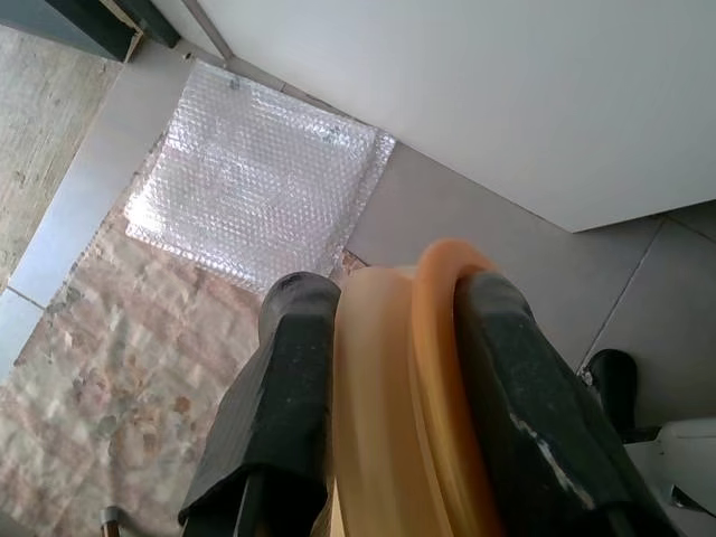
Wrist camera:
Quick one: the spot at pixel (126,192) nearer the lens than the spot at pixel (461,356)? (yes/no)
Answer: No
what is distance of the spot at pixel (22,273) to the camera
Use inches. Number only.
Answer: 28.2
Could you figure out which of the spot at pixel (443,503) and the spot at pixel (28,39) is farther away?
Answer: spot at pixel (28,39)
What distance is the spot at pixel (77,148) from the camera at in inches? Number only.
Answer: 28.5
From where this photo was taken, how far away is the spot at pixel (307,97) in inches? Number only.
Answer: 25.7
